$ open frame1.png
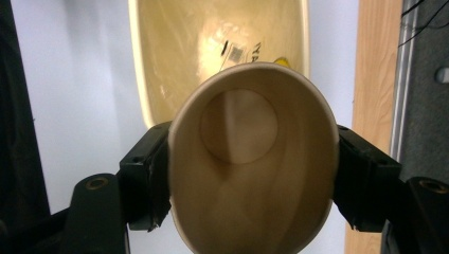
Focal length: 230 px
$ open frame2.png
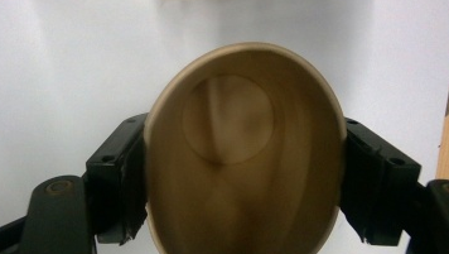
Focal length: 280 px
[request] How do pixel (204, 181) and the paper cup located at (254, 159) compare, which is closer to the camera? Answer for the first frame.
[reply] pixel (204, 181)
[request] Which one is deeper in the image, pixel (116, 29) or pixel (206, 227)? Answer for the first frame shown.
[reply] pixel (116, 29)
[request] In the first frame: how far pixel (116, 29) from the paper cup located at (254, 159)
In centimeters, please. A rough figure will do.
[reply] around 29 centimeters
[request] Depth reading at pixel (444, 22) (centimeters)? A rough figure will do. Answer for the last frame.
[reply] around 27 centimeters
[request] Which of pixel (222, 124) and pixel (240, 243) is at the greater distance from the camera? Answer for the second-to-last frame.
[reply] pixel (222, 124)
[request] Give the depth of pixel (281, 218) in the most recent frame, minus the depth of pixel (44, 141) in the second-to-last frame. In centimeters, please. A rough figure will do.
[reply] -23 centimeters
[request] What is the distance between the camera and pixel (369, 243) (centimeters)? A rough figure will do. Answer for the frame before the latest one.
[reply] around 46 centimeters
